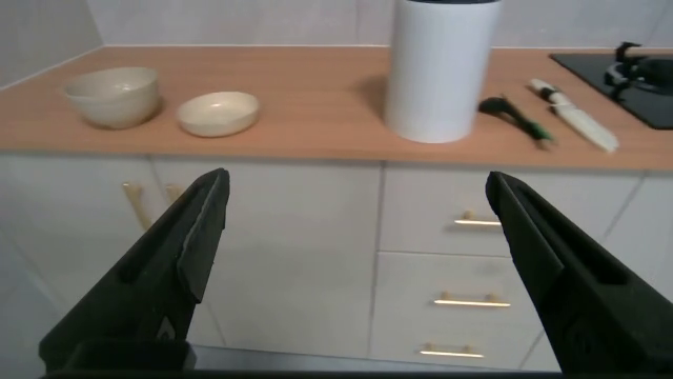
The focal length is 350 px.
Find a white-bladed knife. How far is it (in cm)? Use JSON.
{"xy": [573, 112], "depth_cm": 58.7}
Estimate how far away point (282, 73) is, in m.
0.750
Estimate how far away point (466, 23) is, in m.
0.422
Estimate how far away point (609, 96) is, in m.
0.665
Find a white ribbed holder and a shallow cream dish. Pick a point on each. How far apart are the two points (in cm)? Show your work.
White ribbed holder: at (440, 64), depth ≈ 45.1 cm
Shallow cream dish: at (219, 112), depth ≈ 59.6 cm
Gap in the image plane ≈ 33.8 cm
Depth gap = 59.6 − 45.1 = 14.5 cm
Straight-line distance = √(gap in the image plane² + depth gap²) = √(33.8² + 14.5²) = 36.8 cm
